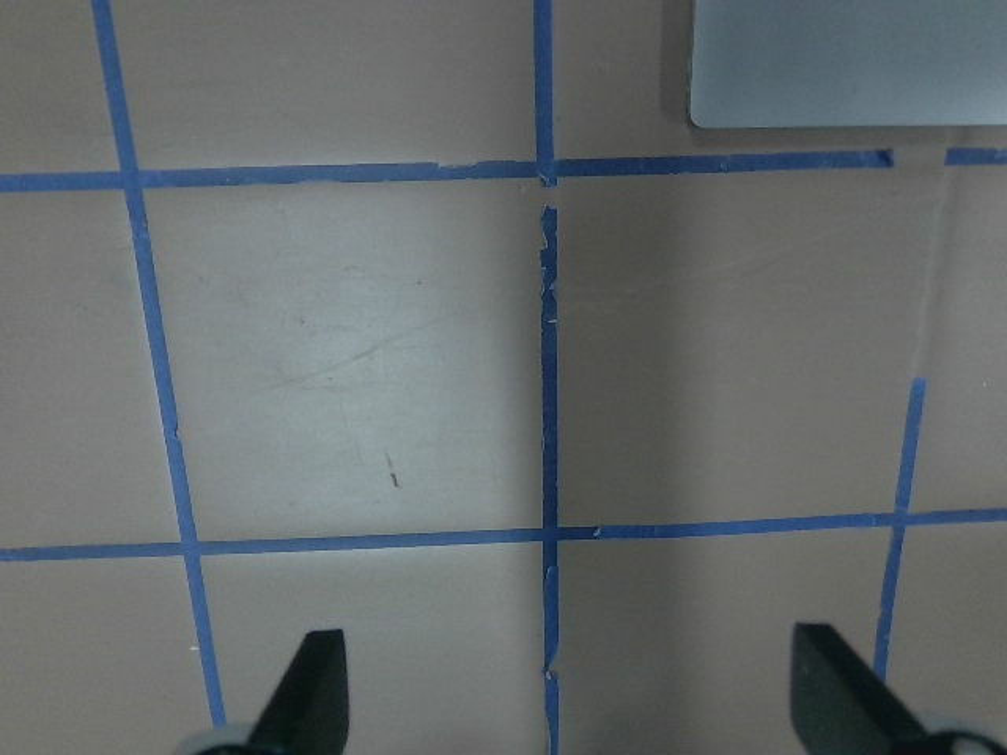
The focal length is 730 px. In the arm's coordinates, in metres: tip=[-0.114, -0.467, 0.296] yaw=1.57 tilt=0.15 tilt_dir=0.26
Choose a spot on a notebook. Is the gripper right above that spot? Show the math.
Notebook: at (850, 65)
Going straight down, the gripper lands at: (511, 349)
Error right in the image ≈ 0.194 m
Error up in the image ≈ 0.161 m
Image right, in the arm's axes = (cos(yaw), sin(yaw)) = (cos(1.57), sin(1.57)) = (0.001, 1.000)
Image up, in the arm's axes = (-sin(yaw), cos(yaw)) = (-1.000, 0.001)
Move = error right × image right + error up × image up = 0.194 × (0.001, 1.000) + 0.161 × (-1.000, 0.001) = (-0.161, 0.194) m
New position = tip + move = (-0.114, -0.467) + (-0.161, 0.194) = (-0.275, -0.273) m
Distance to move = √((-0.161)² + 0.194²) = 0.252 m
Lined up (within 0.02 m)? 0.252 ≥ 0.02, so no
